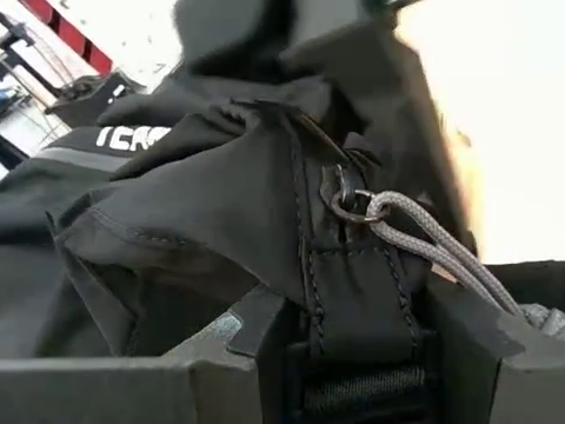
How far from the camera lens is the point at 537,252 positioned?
0.650ft

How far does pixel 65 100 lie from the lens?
2554 mm

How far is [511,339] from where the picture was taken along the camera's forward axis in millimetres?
60

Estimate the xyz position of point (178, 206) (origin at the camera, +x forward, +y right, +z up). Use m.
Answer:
(0.111, -0.029, 0.001)

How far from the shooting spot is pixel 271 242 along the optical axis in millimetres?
93

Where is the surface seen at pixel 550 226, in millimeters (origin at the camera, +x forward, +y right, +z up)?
(203, 154, -8)

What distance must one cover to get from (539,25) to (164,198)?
1.209ft

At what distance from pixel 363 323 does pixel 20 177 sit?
1.147 feet

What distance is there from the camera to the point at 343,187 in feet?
0.308

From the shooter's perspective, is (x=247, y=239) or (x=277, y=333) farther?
(x=247, y=239)

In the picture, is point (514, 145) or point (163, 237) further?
point (514, 145)

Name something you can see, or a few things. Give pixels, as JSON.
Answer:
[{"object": "grey cord", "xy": [446, 252]}, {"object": "metal zipper ring", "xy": [349, 209]}]

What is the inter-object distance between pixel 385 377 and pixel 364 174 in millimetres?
49

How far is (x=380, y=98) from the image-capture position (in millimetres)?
106

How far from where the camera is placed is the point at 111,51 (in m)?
3.690

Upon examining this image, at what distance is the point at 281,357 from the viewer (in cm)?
7.6

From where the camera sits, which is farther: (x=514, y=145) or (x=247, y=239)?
(x=514, y=145)

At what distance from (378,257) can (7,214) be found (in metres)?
0.313
